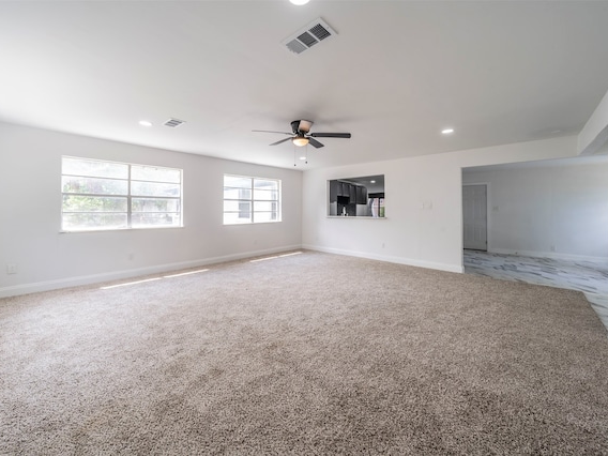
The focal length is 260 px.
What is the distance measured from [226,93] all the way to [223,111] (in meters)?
0.54

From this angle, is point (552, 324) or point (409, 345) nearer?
point (409, 345)

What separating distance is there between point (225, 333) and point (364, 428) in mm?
1614

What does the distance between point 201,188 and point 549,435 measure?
6.10 metres

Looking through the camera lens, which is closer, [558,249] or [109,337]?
[109,337]

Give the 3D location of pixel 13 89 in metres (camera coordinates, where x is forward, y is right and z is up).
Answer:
(2.69, -3.06, 1.46)

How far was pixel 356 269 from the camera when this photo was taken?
5.42m

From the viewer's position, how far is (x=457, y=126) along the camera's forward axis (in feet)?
12.5

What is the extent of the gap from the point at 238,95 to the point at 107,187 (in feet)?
11.4

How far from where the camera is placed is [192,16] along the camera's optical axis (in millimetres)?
1693

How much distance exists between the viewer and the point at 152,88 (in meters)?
2.66

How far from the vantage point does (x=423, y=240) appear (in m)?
5.75

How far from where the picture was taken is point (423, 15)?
66.0 inches

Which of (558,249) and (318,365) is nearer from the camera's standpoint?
(318,365)

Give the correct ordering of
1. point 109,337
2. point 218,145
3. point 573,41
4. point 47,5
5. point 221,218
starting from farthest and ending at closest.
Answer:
point 221,218
point 218,145
point 109,337
point 573,41
point 47,5

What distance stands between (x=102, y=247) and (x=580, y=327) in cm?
676

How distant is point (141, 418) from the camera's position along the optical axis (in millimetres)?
1510

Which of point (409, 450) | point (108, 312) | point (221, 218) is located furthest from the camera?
point (221, 218)

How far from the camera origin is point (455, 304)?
3384mm

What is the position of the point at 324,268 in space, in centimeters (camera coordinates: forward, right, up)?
(548, 45, -86)

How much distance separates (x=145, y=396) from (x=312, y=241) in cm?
644

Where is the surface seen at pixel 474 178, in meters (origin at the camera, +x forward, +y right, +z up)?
(7.72, 5.13, 1.49)

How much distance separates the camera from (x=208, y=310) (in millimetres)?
3179
